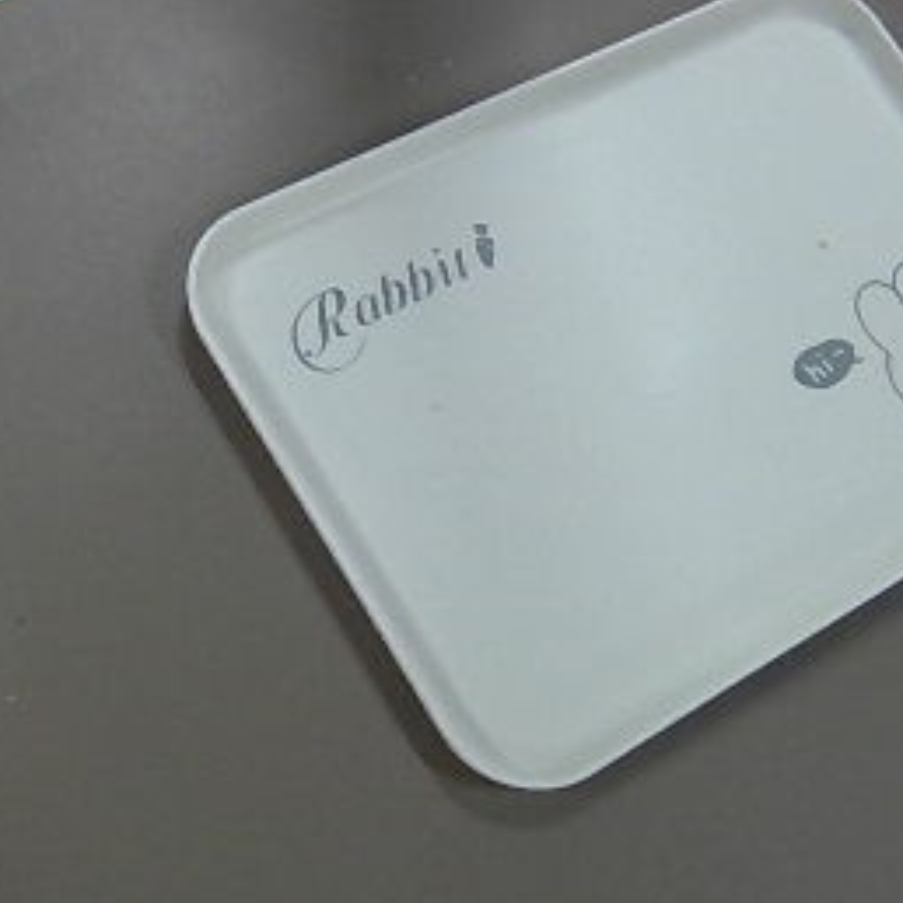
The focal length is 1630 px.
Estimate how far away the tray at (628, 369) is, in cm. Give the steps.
Actual size ≈ 22.3 cm
Edge pixels: (499, 95), (827, 621)
Size in pixels = √((827 - 499)² + (621 - 95)²) = 620 px
Distance = focal length · actual size / size in pixels = 1630 · 22.3 / 620 = 58.6 cm
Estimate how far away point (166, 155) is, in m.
0.560
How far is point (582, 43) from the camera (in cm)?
61.4
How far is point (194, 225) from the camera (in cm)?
55.4
